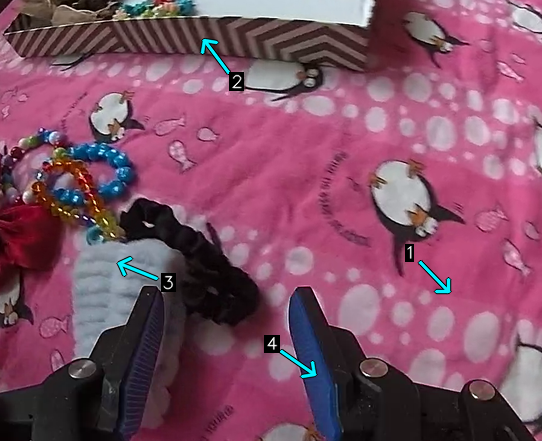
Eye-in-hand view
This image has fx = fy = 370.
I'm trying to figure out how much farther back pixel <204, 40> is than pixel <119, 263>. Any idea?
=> 2.8 inches
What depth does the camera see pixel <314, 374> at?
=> 3.5 inches
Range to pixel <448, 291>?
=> 6.3 inches
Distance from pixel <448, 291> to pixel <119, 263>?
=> 5.9 inches
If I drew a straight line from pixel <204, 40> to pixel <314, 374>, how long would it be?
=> 8.4 inches
